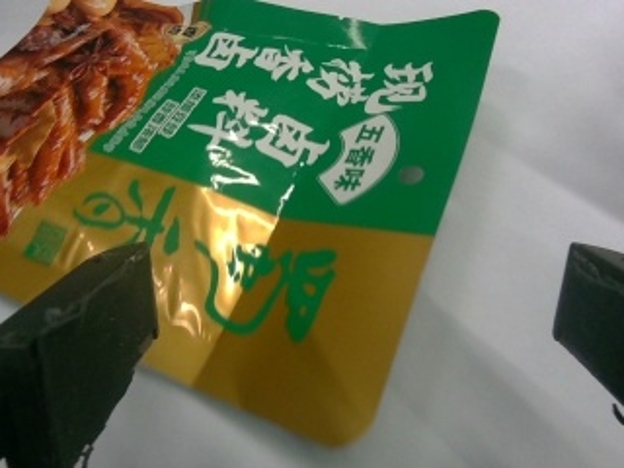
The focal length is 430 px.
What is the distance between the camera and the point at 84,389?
0.067m

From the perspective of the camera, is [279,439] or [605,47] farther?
[605,47]

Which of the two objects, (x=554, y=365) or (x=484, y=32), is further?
(x=484, y=32)

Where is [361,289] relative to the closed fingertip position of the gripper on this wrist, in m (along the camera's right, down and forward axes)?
(0.003, 0.009, 0.004)

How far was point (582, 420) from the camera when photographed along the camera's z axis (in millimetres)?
113

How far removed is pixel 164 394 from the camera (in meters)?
0.125

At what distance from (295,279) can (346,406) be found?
4.0 cm

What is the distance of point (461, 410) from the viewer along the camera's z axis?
11.7cm

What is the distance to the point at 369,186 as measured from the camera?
13.7 centimetres

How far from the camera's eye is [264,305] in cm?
12.5

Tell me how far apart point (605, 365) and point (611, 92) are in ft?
0.485

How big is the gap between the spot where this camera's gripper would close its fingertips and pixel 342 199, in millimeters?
31

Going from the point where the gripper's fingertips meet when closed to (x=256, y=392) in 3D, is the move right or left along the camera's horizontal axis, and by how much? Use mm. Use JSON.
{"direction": "left", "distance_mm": 25}

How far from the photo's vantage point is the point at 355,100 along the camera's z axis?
16.5 cm

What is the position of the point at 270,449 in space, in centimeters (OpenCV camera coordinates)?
(-1.1, 5.9, 11.5)

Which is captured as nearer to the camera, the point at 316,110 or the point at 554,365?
the point at 554,365

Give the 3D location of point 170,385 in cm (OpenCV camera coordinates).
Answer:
(-4.2, 4.5, 12.6)

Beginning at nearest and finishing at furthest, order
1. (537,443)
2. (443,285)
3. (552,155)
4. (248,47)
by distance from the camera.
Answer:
(537,443) < (443,285) < (552,155) < (248,47)

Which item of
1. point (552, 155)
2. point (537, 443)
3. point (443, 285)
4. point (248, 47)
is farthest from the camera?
point (248, 47)

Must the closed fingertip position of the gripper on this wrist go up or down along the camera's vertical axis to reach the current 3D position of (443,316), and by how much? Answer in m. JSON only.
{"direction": "down", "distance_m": 0.019}

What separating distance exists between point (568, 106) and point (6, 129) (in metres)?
0.232

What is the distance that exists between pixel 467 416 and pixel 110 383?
3.61 inches

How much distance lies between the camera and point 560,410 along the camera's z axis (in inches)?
4.51

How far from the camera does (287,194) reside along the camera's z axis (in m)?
0.147

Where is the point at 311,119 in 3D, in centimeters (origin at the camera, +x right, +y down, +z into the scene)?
(0.0, -4.4, 16.2)

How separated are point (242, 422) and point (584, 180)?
14.4cm

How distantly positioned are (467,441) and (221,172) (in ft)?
0.373
